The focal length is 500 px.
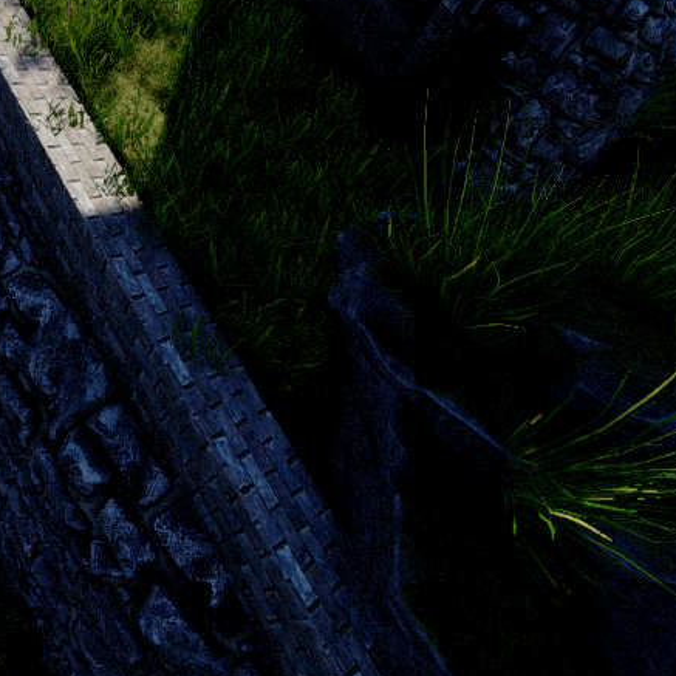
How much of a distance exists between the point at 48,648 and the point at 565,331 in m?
5.69

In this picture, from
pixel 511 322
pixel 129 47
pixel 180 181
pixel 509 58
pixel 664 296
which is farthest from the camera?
pixel 509 58

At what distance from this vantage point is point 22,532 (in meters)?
4.72

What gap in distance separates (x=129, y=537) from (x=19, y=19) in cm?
468

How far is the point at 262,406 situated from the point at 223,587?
132 cm

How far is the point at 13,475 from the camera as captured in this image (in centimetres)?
476

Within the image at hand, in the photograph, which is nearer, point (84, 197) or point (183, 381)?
point (183, 381)

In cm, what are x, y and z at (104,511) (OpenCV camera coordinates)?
(-180, 130, 378)

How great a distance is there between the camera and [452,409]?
2499 millimetres

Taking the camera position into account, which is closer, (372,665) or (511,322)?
(511,322)

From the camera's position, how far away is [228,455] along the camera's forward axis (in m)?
3.19

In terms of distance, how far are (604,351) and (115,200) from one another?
3449 millimetres

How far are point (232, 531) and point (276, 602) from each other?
49 centimetres

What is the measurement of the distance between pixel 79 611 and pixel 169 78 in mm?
5153

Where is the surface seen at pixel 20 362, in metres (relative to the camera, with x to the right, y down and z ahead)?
(-2.78, 0.21, 4.12)

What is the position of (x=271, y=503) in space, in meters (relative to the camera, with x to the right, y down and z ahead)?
(-0.44, 1.01, 3.20)

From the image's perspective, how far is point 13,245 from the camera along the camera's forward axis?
4.20 m

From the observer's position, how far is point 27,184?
4123 mm

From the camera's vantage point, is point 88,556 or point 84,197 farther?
point 88,556

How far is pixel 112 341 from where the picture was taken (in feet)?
12.6

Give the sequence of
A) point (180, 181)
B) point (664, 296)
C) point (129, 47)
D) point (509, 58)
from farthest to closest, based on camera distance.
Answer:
1. point (509, 58)
2. point (129, 47)
3. point (180, 181)
4. point (664, 296)

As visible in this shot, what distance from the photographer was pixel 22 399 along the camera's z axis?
4.19 metres

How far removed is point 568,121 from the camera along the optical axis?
4937mm
